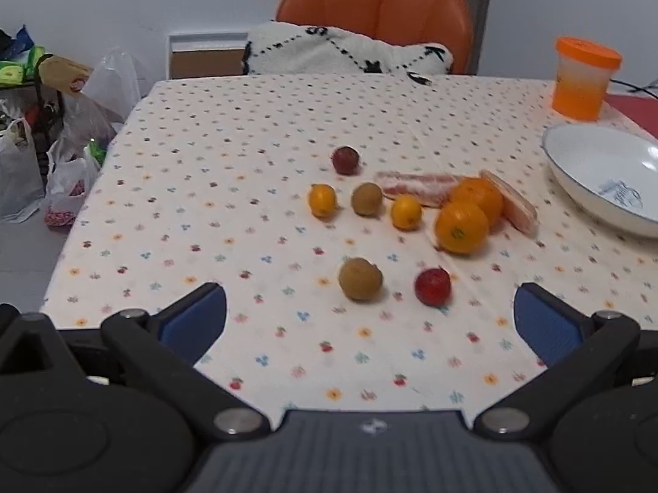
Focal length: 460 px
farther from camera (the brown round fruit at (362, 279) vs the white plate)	The white plate
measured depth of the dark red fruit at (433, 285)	11.0in
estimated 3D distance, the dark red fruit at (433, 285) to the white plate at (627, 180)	12.0in
